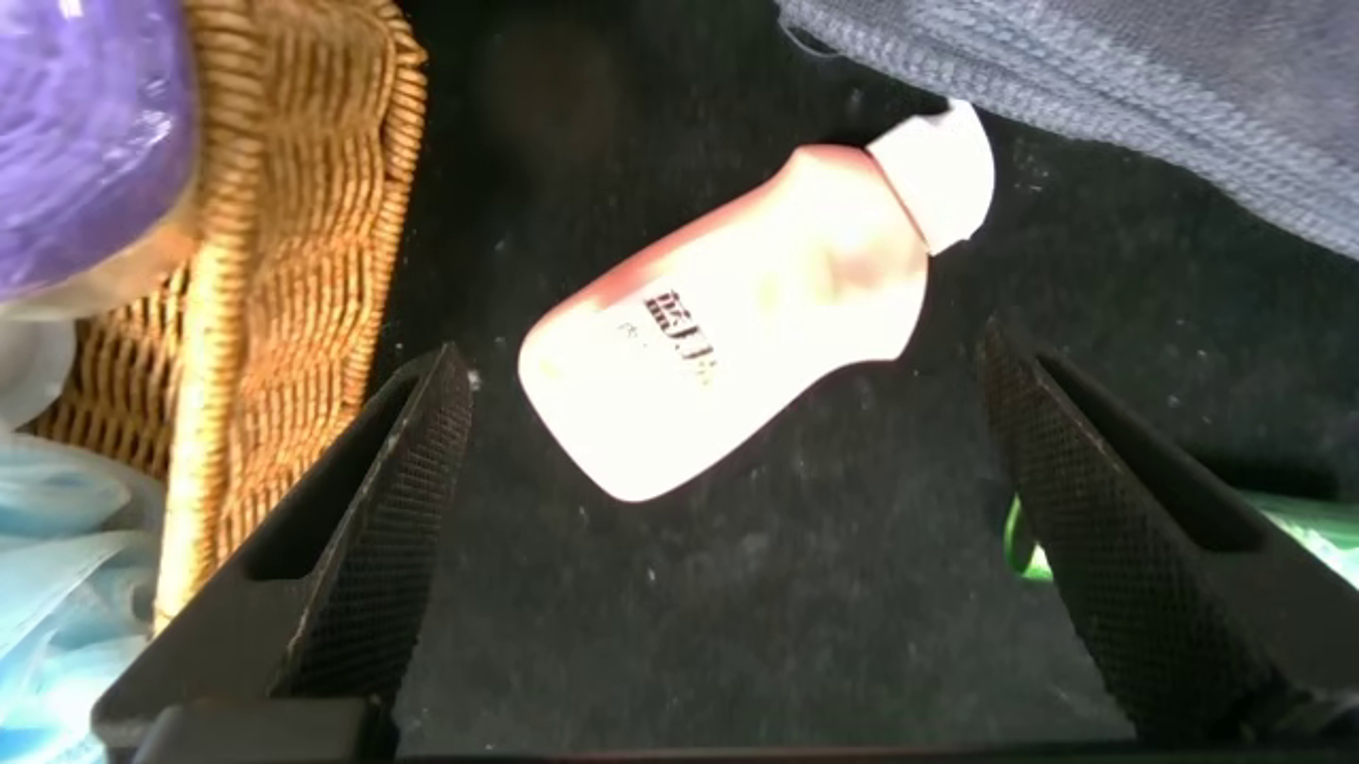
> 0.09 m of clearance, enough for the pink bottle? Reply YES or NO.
YES
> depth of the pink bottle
0.150 m
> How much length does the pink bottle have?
0.113 m
